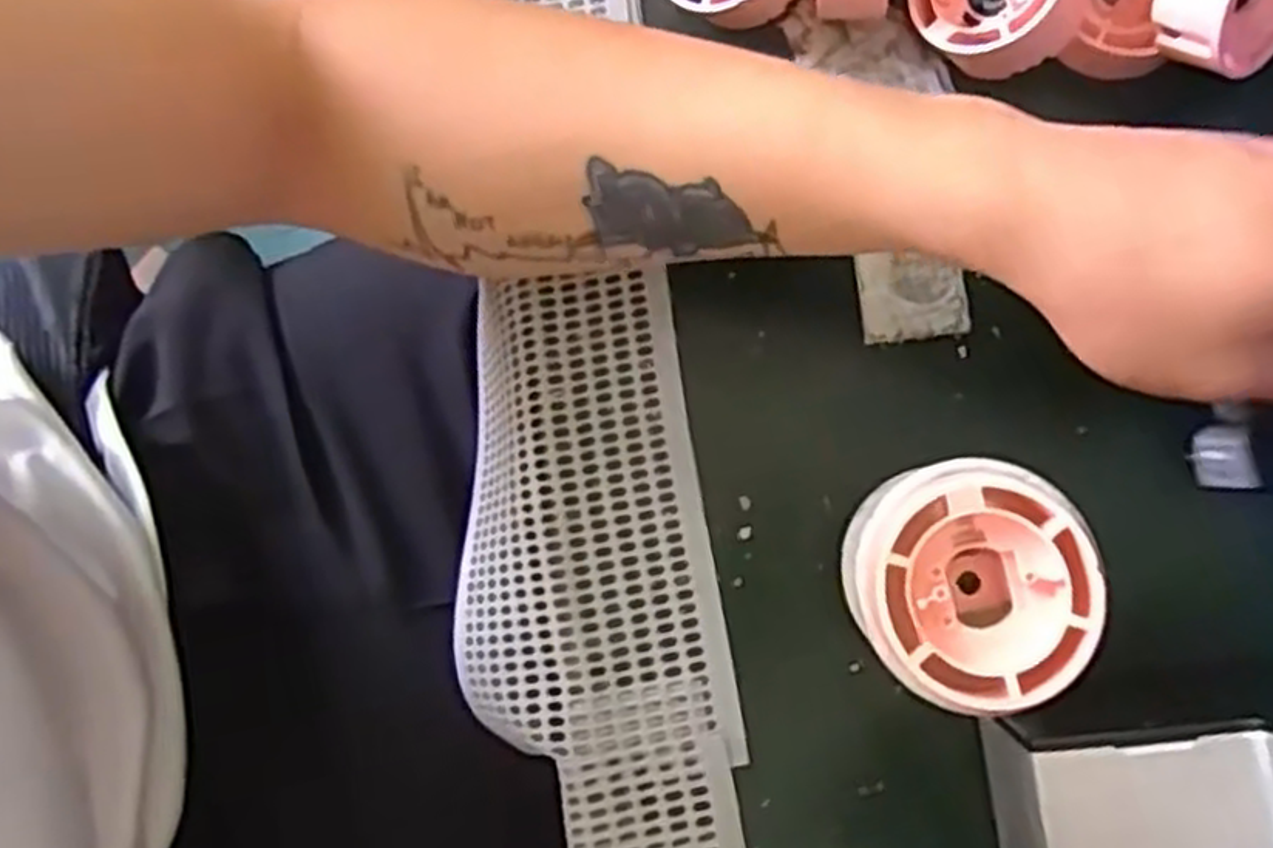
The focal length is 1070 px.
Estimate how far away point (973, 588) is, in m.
0.26
